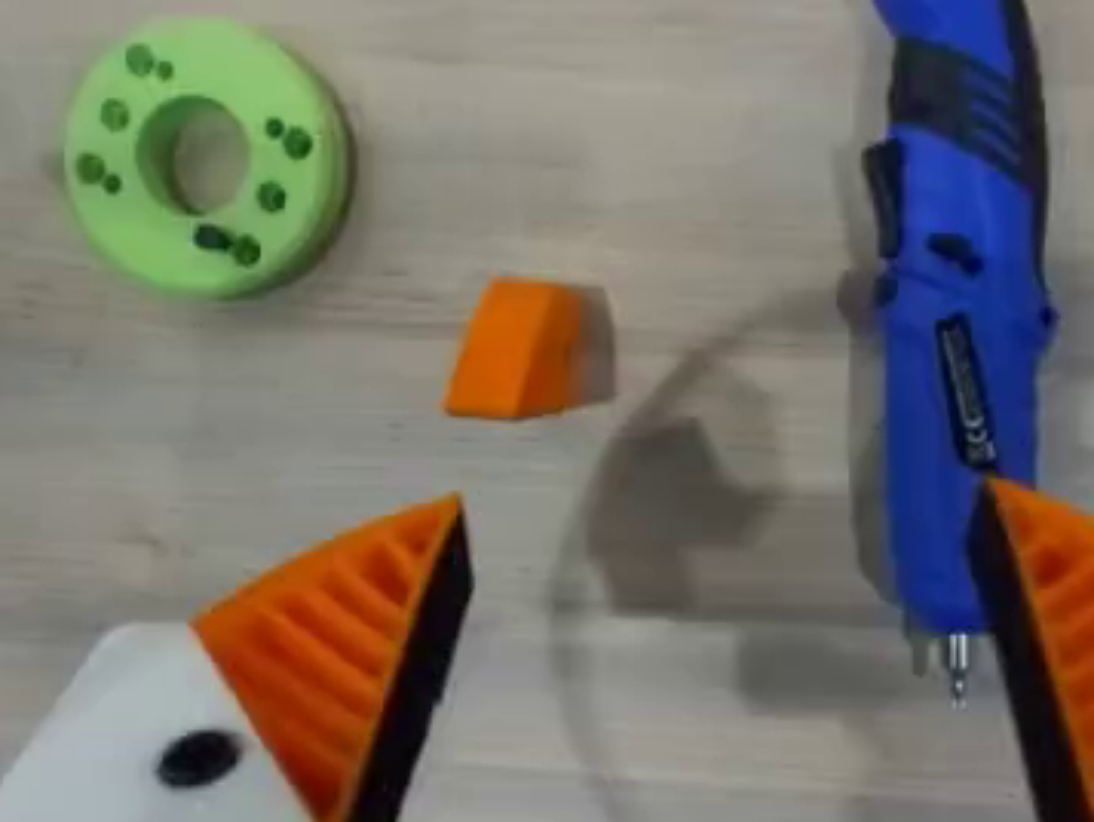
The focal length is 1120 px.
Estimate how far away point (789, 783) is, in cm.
38.2
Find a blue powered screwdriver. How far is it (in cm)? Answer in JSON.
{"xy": [960, 173], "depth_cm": 32.6}
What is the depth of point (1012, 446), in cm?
32.8
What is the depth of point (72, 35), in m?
0.378
